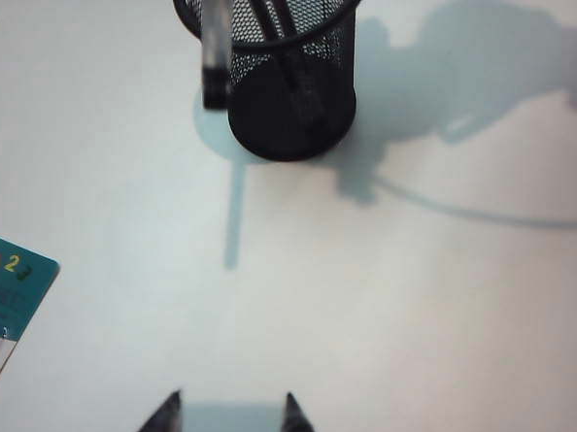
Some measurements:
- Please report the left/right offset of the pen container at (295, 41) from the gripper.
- From here, 1.7 centimetres to the right.
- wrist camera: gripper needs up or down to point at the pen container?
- That's a move up.
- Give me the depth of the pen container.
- About 18.5 centimetres from the camera.
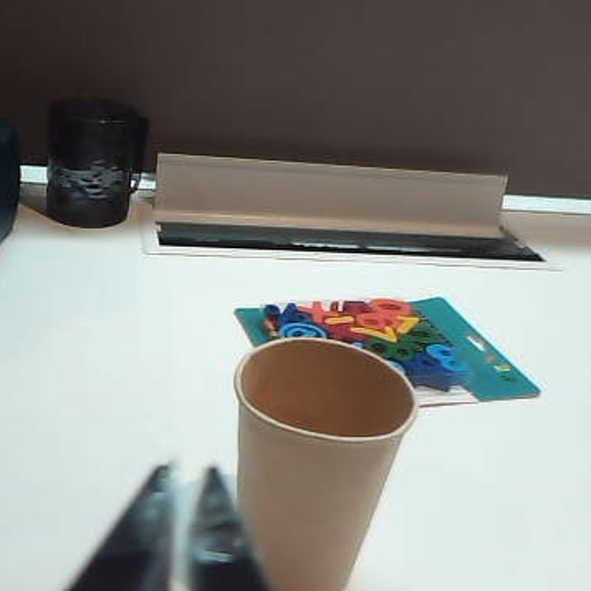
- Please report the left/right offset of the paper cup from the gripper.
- From here, 3.7 centimetres to the right.
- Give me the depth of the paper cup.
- About 35.1 centimetres from the camera.
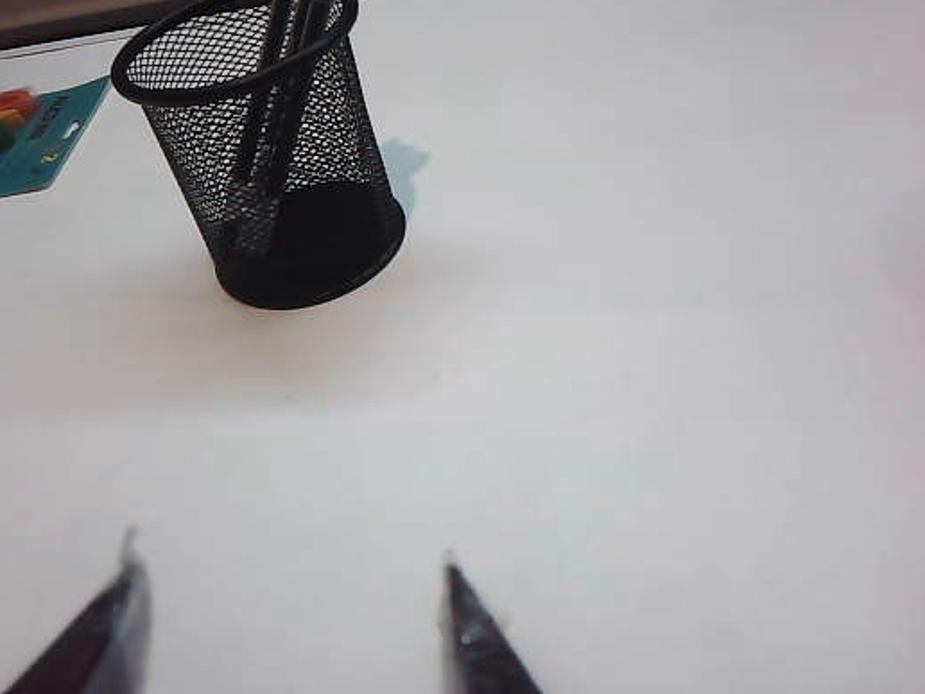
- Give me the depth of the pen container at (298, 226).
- About 30.2 centimetres from the camera.
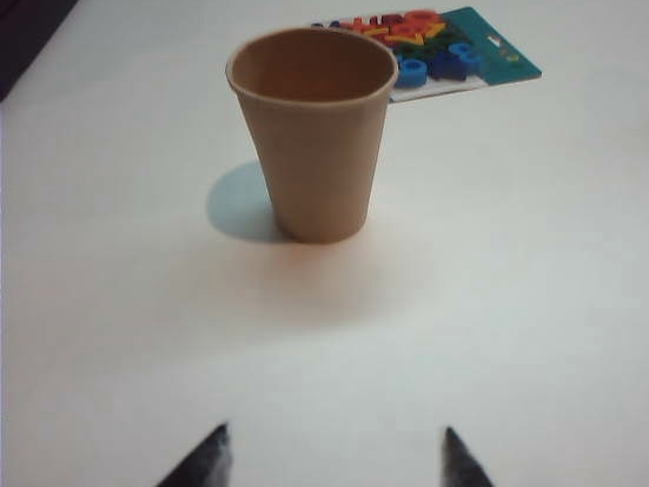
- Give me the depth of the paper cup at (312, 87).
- About 28.3 centimetres from the camera.
